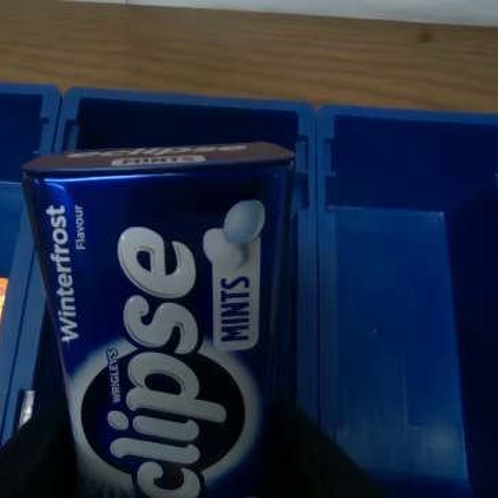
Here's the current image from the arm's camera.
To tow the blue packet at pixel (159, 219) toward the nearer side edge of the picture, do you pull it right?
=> No
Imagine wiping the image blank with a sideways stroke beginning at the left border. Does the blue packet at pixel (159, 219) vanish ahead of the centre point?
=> Yes
